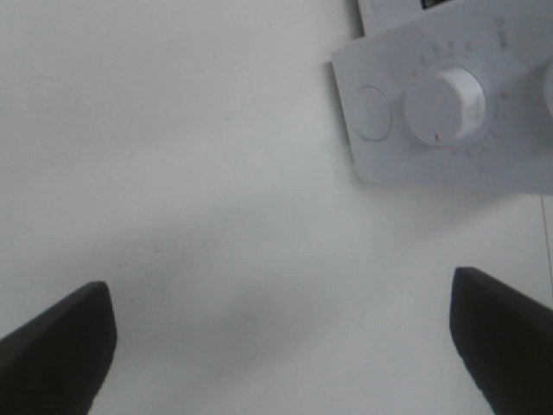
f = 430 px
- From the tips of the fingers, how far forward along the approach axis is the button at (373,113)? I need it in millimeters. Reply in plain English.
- Measured along the approach axis, the fingertips are short of the button at (373,113) by 181 mm.
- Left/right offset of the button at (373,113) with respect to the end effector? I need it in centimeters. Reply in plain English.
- The left-right offset of the button at (373,113) with respect to the end effector is 6.1 cm right.
